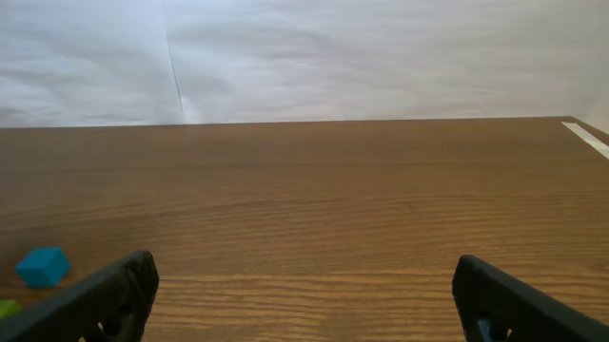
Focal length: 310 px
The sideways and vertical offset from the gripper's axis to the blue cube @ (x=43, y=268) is 0.25 meters to the left and 0.14 meters down.
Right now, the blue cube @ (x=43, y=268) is 0.32 meters from the gripper tips.
